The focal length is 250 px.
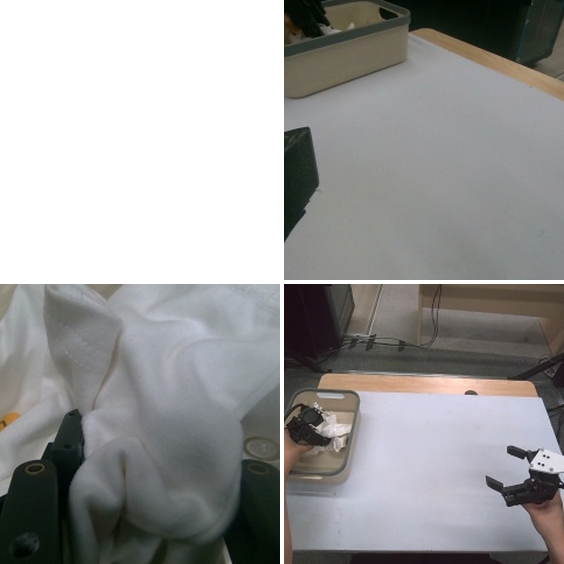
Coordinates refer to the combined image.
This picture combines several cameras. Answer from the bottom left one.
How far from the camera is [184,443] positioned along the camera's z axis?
0.07 metres

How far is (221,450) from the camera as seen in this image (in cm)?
6.5

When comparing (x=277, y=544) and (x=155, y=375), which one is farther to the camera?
(x=155, y=375)

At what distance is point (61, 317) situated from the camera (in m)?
0.08

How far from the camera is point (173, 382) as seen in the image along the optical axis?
0.07 m

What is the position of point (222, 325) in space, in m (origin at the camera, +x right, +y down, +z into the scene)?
(0.024, -0.030, 0.080)

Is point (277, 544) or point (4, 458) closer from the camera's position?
point (277, 544)

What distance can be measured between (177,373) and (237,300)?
32 mm

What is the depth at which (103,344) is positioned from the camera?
82mm

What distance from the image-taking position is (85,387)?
0.295 ft

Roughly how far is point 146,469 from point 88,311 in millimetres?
52

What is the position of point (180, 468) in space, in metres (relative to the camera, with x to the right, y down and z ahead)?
(0.010, 0.011, 0.067)

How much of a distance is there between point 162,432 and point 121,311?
4.4cm

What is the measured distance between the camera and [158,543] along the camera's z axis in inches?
2.80

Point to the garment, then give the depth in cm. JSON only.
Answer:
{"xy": [172, 372], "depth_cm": 7.1}

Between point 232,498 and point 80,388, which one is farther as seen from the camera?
point 80,388

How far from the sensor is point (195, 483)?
6.8 centimetres
